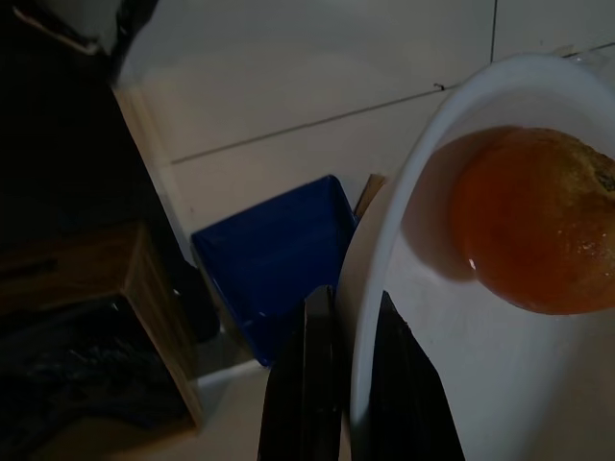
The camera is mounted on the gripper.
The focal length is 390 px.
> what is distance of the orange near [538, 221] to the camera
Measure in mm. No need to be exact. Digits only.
110
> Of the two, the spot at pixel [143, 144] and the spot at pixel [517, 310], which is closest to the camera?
spot at pixel [517, 310]
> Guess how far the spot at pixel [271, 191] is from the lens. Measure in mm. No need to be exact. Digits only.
703
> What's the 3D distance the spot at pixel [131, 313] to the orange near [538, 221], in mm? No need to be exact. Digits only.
536
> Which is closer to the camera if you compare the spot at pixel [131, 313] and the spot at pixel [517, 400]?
spot at pixel [517, 400]
